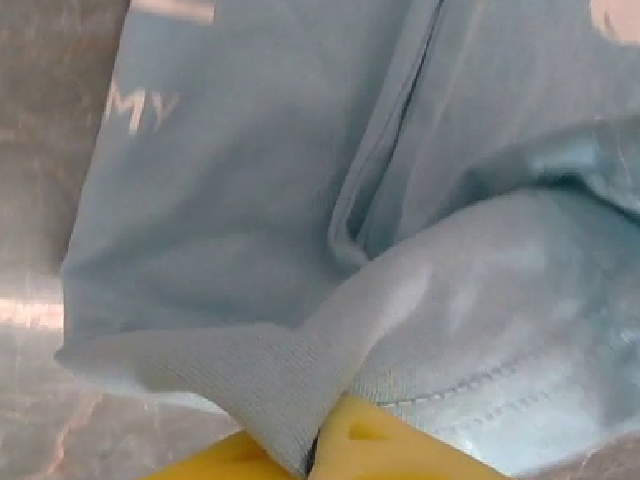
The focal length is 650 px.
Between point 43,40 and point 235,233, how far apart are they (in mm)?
84

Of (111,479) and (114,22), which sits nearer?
(114,22)

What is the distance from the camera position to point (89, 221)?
19.5 cm

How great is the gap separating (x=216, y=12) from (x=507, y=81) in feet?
0.370

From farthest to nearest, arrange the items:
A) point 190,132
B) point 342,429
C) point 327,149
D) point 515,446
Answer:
point 327,149 → point 190,132 → point 515,446 → point 342,429

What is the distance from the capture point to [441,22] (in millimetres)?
216

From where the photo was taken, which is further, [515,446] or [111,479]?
[111,479]

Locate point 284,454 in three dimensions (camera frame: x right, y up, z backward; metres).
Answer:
(-0.004, -0.024, -0.076)

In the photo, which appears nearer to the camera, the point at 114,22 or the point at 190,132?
the point at 114,22

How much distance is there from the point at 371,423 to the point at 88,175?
134mm

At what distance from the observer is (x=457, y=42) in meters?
0.222

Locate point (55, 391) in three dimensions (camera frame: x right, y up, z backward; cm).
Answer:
(-8.7, -5.0, -21.4)

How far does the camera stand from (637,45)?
0.842 feet

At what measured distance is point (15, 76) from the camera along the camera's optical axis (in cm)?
17.0

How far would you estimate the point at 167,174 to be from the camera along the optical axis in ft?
0.652

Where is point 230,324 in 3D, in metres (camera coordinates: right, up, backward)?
(-0.032, -0.029, -0.230)

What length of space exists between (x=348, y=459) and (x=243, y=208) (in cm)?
14.5

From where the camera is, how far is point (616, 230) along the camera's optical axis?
130mm

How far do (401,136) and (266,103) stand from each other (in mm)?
53

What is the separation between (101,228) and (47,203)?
0.058ft

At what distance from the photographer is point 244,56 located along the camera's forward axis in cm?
19.4

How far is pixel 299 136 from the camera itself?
21.2 cm

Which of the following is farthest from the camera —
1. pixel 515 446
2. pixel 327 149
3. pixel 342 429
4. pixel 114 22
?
pixel 327 149
